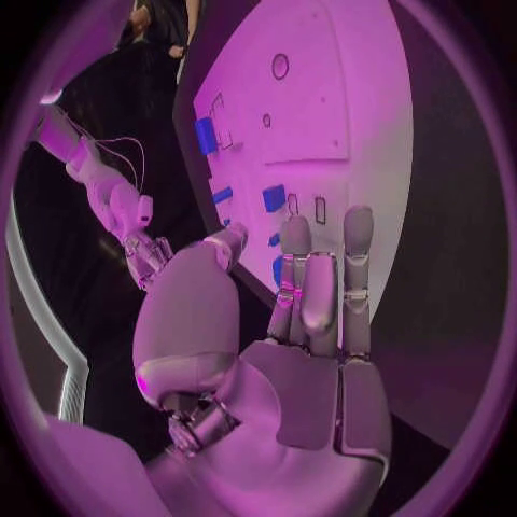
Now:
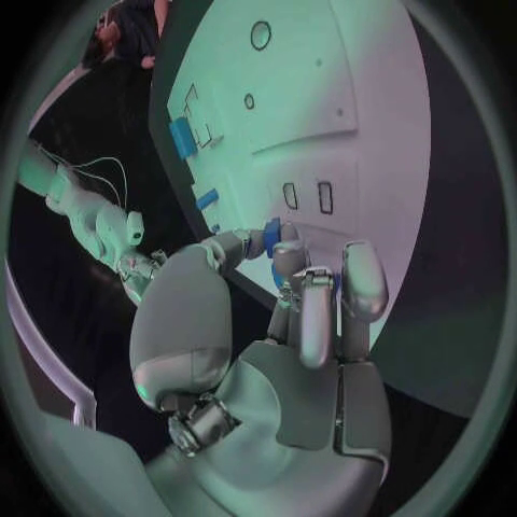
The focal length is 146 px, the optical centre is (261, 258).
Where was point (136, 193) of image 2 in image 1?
[154, 177]
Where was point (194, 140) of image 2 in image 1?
[216, 141]
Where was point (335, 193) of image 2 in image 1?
[328, 208]
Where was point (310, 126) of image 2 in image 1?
[312, 151]
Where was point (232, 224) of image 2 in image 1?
[242, 221]
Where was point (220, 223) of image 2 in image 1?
[231, 218]
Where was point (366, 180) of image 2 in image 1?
[354, 200]
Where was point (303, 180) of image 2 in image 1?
[303, 193]
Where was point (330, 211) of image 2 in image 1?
[323, 222]
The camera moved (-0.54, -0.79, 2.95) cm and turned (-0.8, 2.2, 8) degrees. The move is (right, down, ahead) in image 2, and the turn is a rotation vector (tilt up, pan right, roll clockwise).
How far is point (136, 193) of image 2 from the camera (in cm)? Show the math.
In image 1: (154, 177)
Lens distortion: too large to triangulate
Depth by eye ≈ 43.5 cm
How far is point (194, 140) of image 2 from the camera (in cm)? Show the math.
In image 1: (216, 141)
Lens distortion: too large to triangulate
Depth by eye ≈ 21.3 cm
